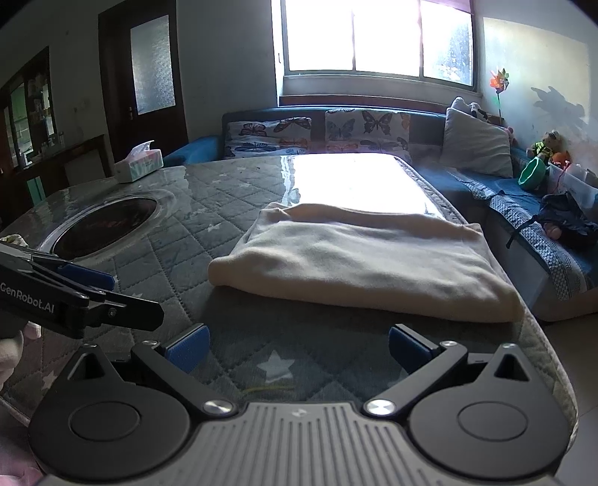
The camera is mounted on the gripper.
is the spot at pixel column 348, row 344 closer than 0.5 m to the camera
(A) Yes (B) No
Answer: A
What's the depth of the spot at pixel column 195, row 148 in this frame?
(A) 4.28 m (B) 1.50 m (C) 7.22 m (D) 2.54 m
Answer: B
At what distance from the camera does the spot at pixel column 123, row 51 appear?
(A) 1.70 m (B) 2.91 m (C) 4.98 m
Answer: A
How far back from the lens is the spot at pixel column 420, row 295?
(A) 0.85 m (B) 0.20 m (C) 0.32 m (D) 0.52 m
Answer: B
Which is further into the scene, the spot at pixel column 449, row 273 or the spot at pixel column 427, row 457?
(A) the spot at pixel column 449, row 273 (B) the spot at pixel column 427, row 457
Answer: A
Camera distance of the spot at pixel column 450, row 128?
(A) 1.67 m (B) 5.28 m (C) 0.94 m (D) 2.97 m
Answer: A
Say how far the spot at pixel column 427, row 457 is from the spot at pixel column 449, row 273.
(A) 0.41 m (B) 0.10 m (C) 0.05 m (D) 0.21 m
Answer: D
